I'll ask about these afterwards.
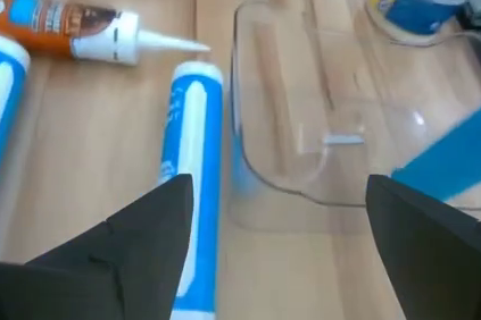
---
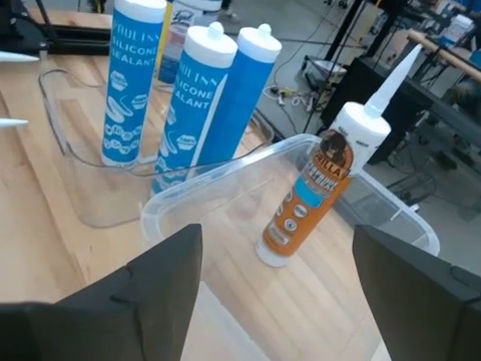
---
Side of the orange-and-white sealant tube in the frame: right.
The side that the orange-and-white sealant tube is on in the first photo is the left.
